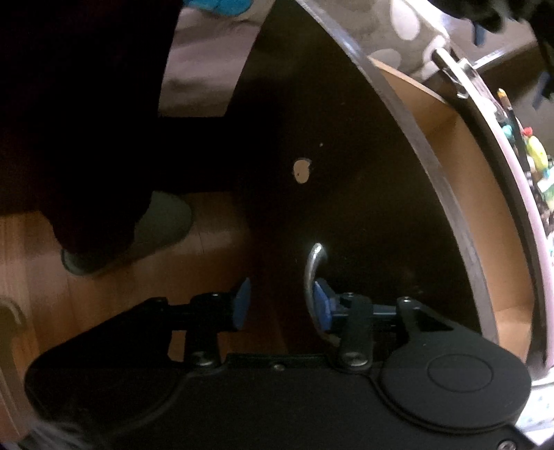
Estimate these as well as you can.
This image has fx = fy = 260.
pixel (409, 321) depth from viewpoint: 75 mm
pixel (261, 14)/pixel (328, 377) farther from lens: pixel (261, 14)
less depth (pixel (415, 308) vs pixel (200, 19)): pixel (415, 308)
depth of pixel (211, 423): 37 mm
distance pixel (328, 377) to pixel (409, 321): 41 mm
